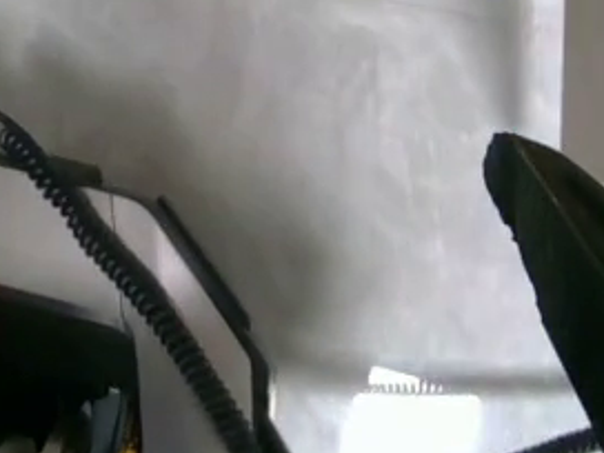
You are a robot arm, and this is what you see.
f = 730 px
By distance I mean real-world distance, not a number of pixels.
How much distance lies between pixel 38,32 and pixel 356,276, point to point? -> 0.46 metres
What's the depth of pixel 121,331 in this frame? -> 0.55 metres
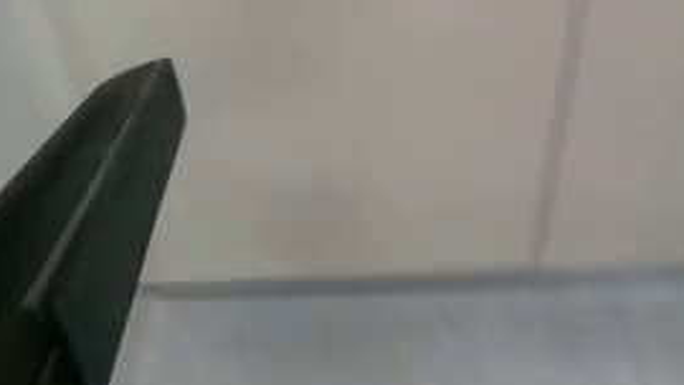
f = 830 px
How much distance lies between pixel 244,231 and pixel 462,300, point to point? -> 0.31 metres
What's the depth of pixel 287,178 in this frame? -> 0.79 metres
